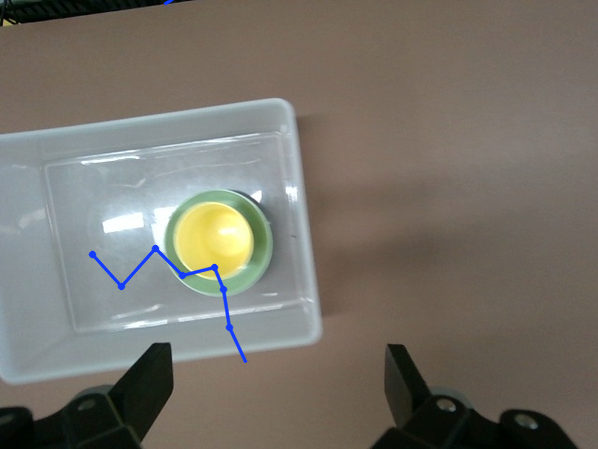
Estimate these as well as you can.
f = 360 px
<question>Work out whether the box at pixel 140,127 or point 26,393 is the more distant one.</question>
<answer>point 26,393</answer>
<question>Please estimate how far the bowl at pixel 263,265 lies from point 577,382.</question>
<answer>approx. 17.5 inches</answer>
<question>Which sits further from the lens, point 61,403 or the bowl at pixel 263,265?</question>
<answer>point 61,403</answer>
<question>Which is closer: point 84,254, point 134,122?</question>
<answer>point 134,122</answer>
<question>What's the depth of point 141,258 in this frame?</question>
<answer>approx. 17.7 inches</answer>
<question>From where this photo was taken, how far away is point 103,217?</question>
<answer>approx. 17.5 inches</answer>
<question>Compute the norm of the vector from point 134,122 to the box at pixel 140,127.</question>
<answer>approx. 0.6 inches</answer>
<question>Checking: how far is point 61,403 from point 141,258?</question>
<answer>approx. 8.5 inches</answer>
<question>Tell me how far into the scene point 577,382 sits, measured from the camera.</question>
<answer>approx. 18.6 inches</answer>
